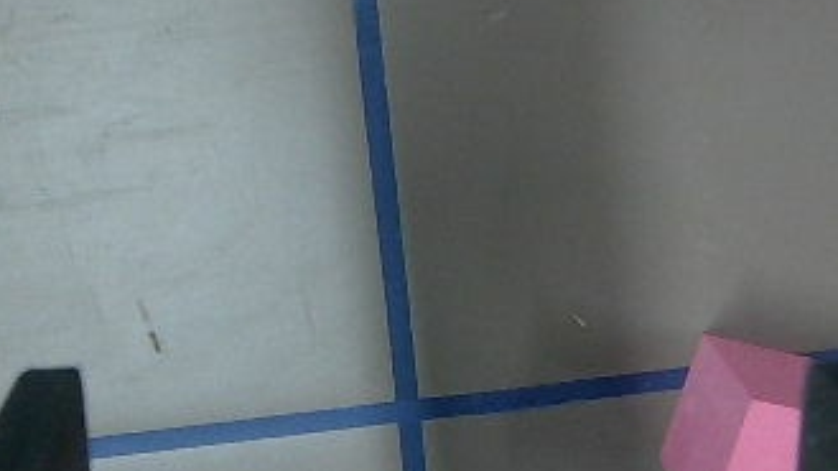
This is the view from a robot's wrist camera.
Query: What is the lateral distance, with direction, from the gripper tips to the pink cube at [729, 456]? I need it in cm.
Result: In the left-right direction, the pink cube at [729, 456] is displaced from the claw by 12.2 centimeters right.
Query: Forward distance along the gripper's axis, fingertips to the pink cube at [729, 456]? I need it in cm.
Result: Only counting the approach direction, the pink cube at [729, 456] is forward of the fingertip plane by 26.5 centimeters.
